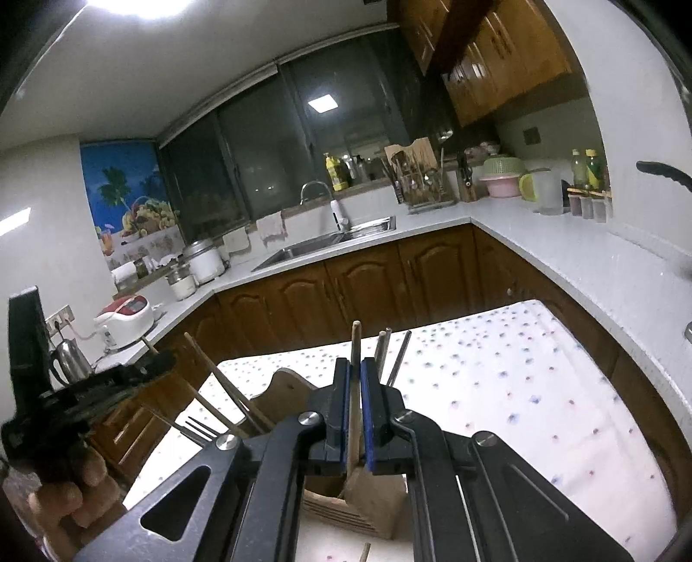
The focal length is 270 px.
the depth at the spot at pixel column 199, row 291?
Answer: roughly 1.49 m
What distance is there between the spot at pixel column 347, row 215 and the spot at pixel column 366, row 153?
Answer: roughly 0.47 m
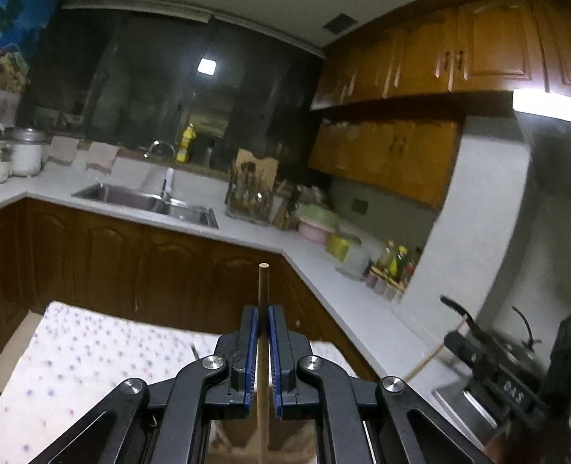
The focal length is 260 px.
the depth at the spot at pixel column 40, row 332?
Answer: roughly 0.33 m
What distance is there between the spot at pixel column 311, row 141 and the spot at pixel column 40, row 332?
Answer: roughly 2.06 m
